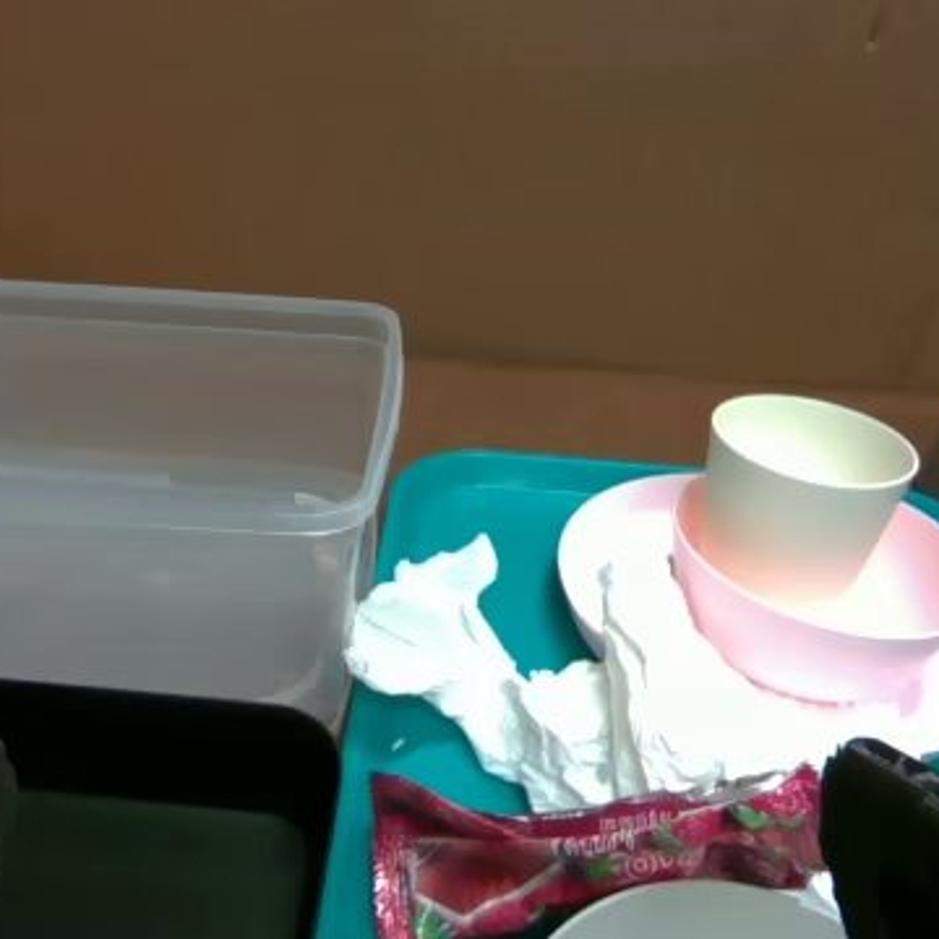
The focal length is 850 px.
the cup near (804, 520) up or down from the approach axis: down
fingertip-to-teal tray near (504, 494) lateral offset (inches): right: 1.7
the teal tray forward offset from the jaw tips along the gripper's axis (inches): 13.0
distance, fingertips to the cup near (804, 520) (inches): 10.2
